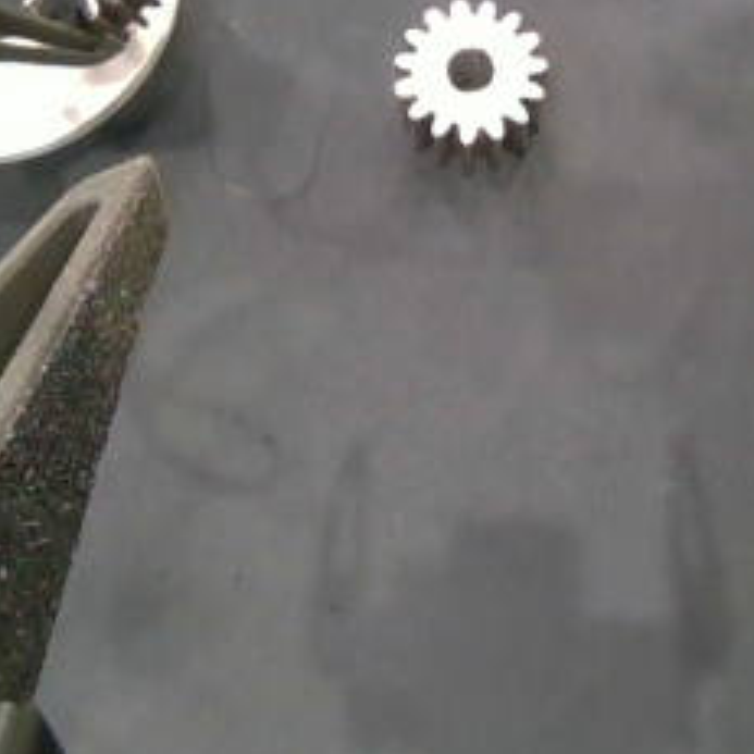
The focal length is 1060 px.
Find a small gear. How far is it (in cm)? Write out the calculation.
Position in the image: (471, 93)
Edges: (447, 11), (498, 149)
Span in pixels = √((498 − 447)² + (149 − 11)²) = 147 px
Real span ≈ 5.0 cm
Depth = focal length × real span ÷ span in pixels = 1060 × 5.0 ÷ 147 = 36.1 cm
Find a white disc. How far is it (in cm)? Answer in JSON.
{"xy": [8, 109], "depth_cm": 37.1}
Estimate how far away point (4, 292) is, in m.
0.101
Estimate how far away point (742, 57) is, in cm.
37.7
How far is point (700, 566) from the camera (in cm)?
33.9
